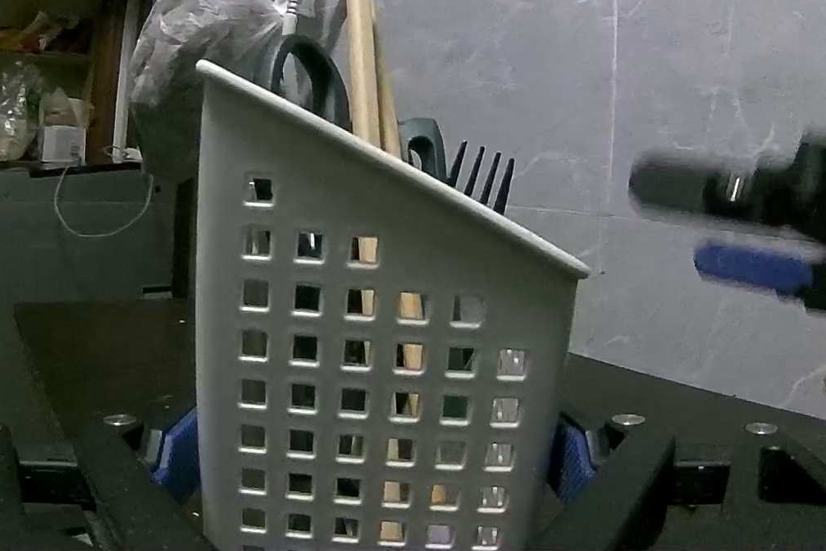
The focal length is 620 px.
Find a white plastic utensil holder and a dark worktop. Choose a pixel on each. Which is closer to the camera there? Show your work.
White plastic utensil holder: pixel (383, 376), depth ~ 11.5 cm
Dark worktop: pixel (94, 359), depth ~ 45.6 cm
Compare the depths: 11.5 < 45.6
Answer: white plastic utensil holder
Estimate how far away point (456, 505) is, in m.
0.117
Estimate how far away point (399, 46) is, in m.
0.825
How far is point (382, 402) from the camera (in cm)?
11.5
